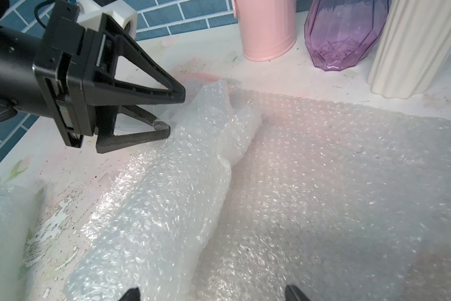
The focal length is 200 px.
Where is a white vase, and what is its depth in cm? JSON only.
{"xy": [430, 17], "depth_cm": 17.3}
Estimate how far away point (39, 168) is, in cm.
43.4
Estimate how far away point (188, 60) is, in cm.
43.9
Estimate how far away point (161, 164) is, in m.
0.193
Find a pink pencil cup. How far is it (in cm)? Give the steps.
Location: (265, 10)
Edges: (239, 26), (295, 25)
Apparent size = sqrt((295 - 239)^2 + (26 - 25)^2) = 56 px
Real size: about 8.8 cm
Distance = focal length * real size / apparent size = 200 * 8.8 / 56 = 31.4 cm
